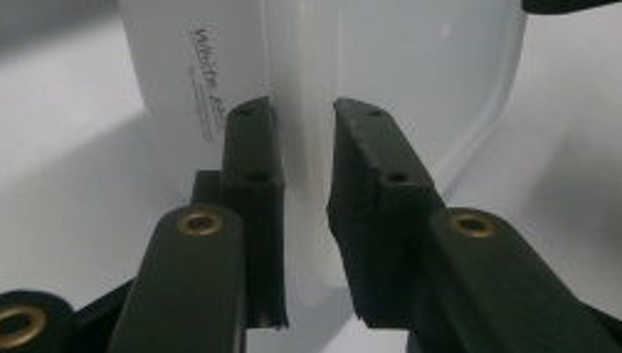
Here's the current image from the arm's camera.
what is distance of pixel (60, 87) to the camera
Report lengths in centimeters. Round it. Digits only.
18
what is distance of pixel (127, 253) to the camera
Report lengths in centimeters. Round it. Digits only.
16
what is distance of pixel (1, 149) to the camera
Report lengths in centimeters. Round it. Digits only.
16
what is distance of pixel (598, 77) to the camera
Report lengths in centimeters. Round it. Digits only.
36
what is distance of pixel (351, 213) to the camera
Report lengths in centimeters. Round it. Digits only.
9
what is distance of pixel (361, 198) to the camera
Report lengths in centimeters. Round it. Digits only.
9
